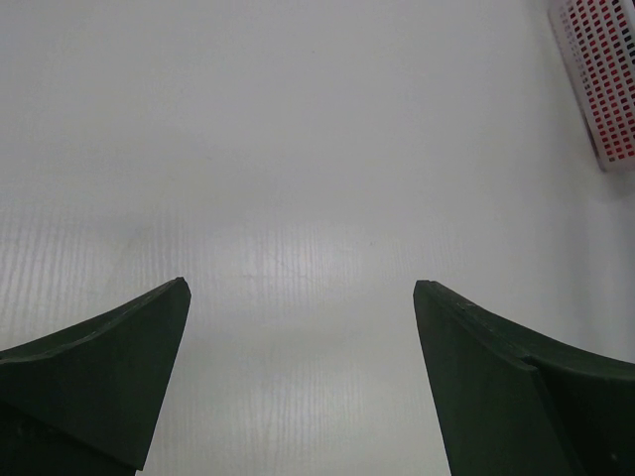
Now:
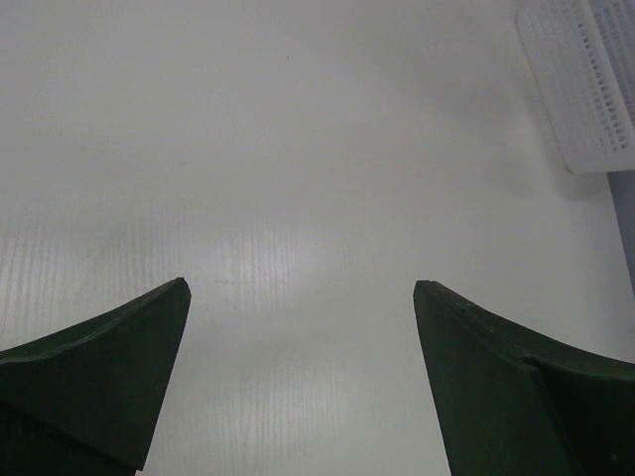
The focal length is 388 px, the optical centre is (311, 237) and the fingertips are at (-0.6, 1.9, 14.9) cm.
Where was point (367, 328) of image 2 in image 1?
[390, 327]
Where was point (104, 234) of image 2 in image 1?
[132, 227]
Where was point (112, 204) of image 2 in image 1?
[139, 197]
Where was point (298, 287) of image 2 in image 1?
[321, 283]
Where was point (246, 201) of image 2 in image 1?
[271, 197]
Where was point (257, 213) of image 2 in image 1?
[281, 209]
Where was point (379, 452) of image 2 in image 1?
[399, 452]
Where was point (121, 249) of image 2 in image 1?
[148, 241]
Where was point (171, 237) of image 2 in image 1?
[196, 231]
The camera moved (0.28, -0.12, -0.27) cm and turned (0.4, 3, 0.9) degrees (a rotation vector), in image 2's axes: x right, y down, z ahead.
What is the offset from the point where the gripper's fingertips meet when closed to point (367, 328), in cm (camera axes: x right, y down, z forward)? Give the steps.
In image 1: (390, 327)
Lens distortion: small
With the camera's turn undone = (390, 327) rotated by (-0.4, -3, -0.9) degrees = (371, 328)
Shift in x = 371 - 367 = 4 px, too small to triangulate
Depth by eye ~ 34.8 cm
Right of the camera = (x - centre x) * depth / focal length = (367 - 311) * 34.8 / 388 = 5.0 cm
Down from the camera = (y - centre y) * depth / focal length = (328 - 237) * 34.8 / 388 = 8.2 cm
From the fingertips = (right, down, depth) - fingertips = (5.0, 8.2, 34.8) - (-0.6, 1.9, 14.9) = (5.6, 6.3, 19.9) cm
Would closing now pinch that exact spot? no
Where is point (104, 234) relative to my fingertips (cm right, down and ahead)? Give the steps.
In image 1: (132, 227)
Lens distortion: small
With the camera's turn undone = (132, 227) rotated by (-0.4, -3, -0.9) degrees = (107, 233)
Shift in x = 107 - 104 = 3 px, too small to triangulate
Depth by eye ~ 25.3 cm
Right of the camera = (x - centre x) * depth / focal length = (104 - 311) * 25.3 / 388 = -13.5 cm
Down from the camera = (y - centre y) * depth / focal length = (234 - 237) * 25.3 / 388 = -0.2 cm
From the fingertips = (right, down, depth) - fingertips = (-13.5, -0.2, 25.3) - (-0.6, 1.9, 14.9) = (-12.9, -2.1, 10.4) cm
Would closing now pinch that exact spot? no
